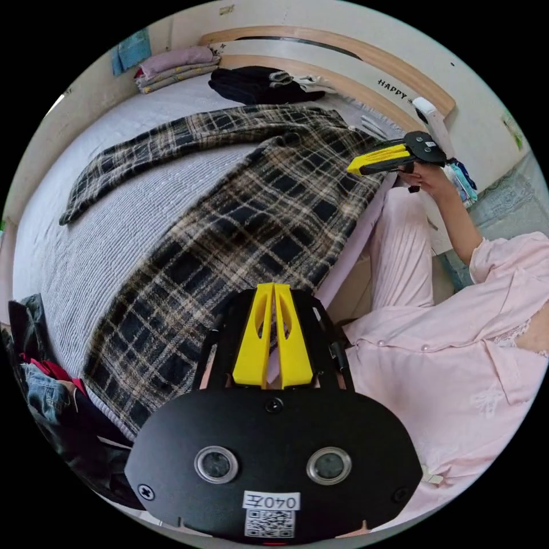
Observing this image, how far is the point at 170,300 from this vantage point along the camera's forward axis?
210mm

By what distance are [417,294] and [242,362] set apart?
45.1 cm

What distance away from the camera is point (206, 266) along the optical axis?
234 millimetres

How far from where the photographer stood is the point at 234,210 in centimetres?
25.3

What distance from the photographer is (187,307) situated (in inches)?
8.54

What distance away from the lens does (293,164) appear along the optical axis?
311mm

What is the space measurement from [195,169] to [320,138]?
1.118 ft

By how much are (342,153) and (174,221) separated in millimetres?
475

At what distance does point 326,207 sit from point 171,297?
0.33 m

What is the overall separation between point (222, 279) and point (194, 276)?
0.04 meters

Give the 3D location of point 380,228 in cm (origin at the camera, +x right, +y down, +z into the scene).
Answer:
(29.4, -14.7, 40.0)

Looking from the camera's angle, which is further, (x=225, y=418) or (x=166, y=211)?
(x=166, y=211)

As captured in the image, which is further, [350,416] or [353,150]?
[353,150]

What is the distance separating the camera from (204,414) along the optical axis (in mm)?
40

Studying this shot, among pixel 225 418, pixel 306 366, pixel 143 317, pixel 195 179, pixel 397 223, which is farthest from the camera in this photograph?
pixel 397 223

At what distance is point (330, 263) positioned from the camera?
0.27 m

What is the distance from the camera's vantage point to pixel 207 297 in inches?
8.99

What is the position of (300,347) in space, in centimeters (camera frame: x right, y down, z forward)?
(1.1, 3.4, 7.5)

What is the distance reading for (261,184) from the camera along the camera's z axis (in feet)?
0.93

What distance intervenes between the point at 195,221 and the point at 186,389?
264 mm

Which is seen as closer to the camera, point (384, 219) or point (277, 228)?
point (277, 228)

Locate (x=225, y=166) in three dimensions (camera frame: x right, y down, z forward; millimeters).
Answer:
(-117, -245, 290)

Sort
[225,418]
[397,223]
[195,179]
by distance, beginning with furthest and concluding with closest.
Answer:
[397,223] > [195,179] > [225,418]
